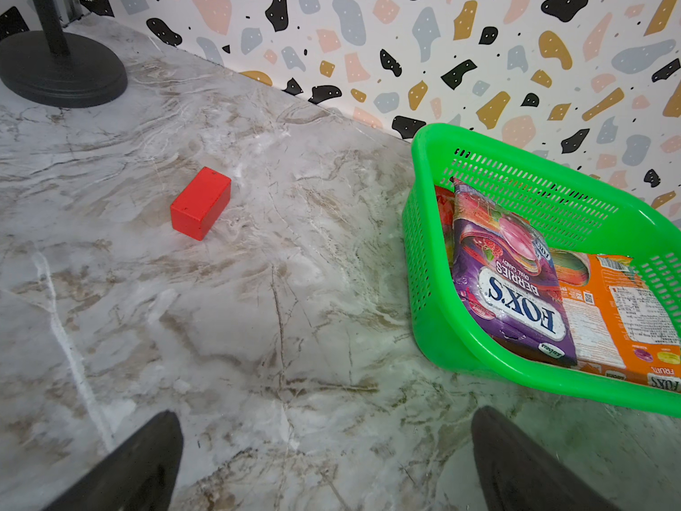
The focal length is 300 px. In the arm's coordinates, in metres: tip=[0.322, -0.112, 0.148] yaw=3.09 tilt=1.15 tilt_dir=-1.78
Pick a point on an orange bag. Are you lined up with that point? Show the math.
Orange bag: pixel (626, 318)
Spot straight below the gripper: (259, 464)
Gap right in the picture ≈ 0.342 m
Gap up in the picture ≈ 0.118 m
Picture right, in the arm's axes = (cos(yaw), sin(yaw)) = (cos(3.09), sin(3.09)) = (-0.999, 0.052)
Picture up, in the arm's axes = (-sin(yaw), cos(yaw)) = (-0.052, -0.999)
Move = gap right · picture right + gap up · picture up = 0.342 · (-0.999, 0.052) + 0.118 · (-0.052, -0.999) = (-0.348, -0.100) m
Goal = tip + move = (0.322, -0.112) + (-0.348, -0.100) = (-0.026, -0.212) m
Length of the move = √((-0.348)² + (-0.100)²) = 0.362 m
Lined up (within 0.02 m)? 0.362 ≥ 0.02, so no
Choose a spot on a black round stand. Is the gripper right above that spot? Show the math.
Black round stand: pixel (60, 67)
Spot straight below the gripper: (259, 464)
Gap right in the picture ≈ -0.246 m
Gap up in the picture ≈ 0.310 m
Picture right, in the arm's axes = (cos(yaw), sin(yaw)) = (cos(3.09), sin(3.09)) = (-0.999, 0.052)
Picture up, in the arm's axes = (-sin(yaw), cos(yaw)) = (-0.052, -0.999)
Move = gap right · picture right + gap up · picture up = -0.246 · (-0.999, 0.052) + 0.310 · (-0.052, -0.999) = (0.230, -0.322) m
Goal = tip + move = (0.322, -0.112) + (0.230, -0.322) = (0.552, -0.434) m
Length of the move = √(0.230² + (-0.322)²) = 0.396 m
Lined up (within 0.02 m)? 0.396 ≥ 0.02, so no
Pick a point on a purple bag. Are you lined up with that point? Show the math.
Purple bag: pixel (505, 271)
Spot straight below the gripper: (259, 464)
Gap right in the picture ≈ 0.181 m
Gap up in the picture ≈ 0.128 m
Picture right, in the arm's axes = (cos(yaw), sin(yaw)) = (cos(3.09), sin(3.09)) = (-0.999, 0.052)
Picture up, in the arm's axes = (-sin(yaw), cos(yaw)) = (-0.052, -0.999)
Move = gap right · picture right + gap up · picture up = 0.181 · (-0.999, 0.052) + 0.128 · (-0.052, -0.999) = (-0.187, -0.118) m
Goal = tip + move = (0.322, -0.112) + (-0.187, -0.118) = (0.135, -0.230) m
Length of the move = √((-0.187)² + (-0.118)²) = 0.221 m
Lined up (within 0.02 m)? 0.221 ≥ 0.02, so no
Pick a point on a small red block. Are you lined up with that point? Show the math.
Small red block: pixel (200, 202)
Spot straight below the gripper: (259, 464)
Gap right in the picture ≈ -0.078 m
Gap up in the picture ≈ 0.172 m
Picture right, in the arm's axes = (cos(yaw), sin(yaw)) = (cos(3.09), sin(3.09)) = (-0.999, 0.052)
Picture up, in the arm's axes = (-sin(yaw), cos(yaw)) = (-0.052, -0.999)
Move = gap right · picture right + gap up · picture up = -0.078 · (-0.999, 0.052) + 0.172 · (-0.052, -0.999) = (0.069, -0.176) m
Goal = tip + move = (0.322, -0.112) + (0.069, -0.176) = (0.391, -0.288) m
Length of the move = √(0.069² + (-0.176)²) = 0.189 m
Lined up (within 0.02 m)? 0.189 ≥ 0.02, so no
